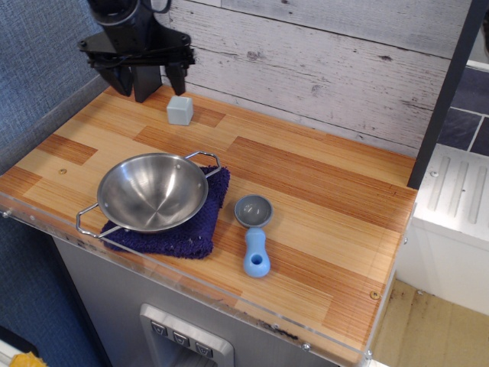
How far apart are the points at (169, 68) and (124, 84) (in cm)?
6.4
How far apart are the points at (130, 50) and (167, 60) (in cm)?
3.5
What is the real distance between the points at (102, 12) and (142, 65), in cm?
7.6
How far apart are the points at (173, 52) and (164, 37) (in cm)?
1.4
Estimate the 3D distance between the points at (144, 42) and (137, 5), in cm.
3.6
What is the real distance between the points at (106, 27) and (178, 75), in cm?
8.1
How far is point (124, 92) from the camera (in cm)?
46.0
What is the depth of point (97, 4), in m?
0.350
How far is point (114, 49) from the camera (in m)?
0.407
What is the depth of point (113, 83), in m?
0.444
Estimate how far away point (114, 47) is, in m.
0.397
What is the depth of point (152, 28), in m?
0.412
